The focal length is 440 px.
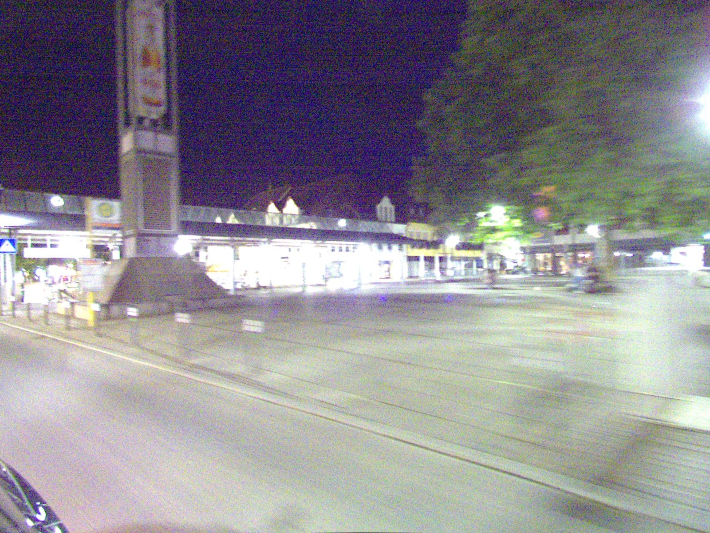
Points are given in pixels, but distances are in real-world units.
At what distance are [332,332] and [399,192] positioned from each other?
54.3 m

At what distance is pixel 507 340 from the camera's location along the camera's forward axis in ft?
28.1

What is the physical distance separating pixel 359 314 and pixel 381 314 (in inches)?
28.4

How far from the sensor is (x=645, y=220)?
67.8 feet

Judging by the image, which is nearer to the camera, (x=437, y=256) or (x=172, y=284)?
(x=172, y=284)

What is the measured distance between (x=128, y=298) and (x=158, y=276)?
150cm

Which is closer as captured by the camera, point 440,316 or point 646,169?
point 440,316

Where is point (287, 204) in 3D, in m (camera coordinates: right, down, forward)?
(-8.18, -7.35, 54.27)

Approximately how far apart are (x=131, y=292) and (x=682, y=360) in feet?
50.4

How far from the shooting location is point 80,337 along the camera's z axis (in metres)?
11.1

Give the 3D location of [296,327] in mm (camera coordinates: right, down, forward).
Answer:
(-1489, 1499, 11296)

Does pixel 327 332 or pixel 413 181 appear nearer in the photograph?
pixel 327 332

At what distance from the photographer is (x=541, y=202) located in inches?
686

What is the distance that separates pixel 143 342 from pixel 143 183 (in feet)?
29.2

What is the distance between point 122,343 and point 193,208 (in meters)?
19.8

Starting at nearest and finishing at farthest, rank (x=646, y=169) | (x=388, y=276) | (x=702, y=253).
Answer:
1. (x=646, y=169)
2. (x=702, y=253)
3. (x=388, y=276)

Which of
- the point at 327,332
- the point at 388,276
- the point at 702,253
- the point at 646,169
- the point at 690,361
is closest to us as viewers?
the point at 690,361

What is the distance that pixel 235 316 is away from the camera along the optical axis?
46.9 ft

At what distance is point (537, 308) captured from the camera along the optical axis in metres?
14.5

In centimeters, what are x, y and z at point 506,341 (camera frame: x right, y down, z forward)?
(294, 141, 847)

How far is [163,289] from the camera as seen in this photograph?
1617cm

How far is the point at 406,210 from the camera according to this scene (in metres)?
57.3

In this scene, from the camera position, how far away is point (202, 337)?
10.1m
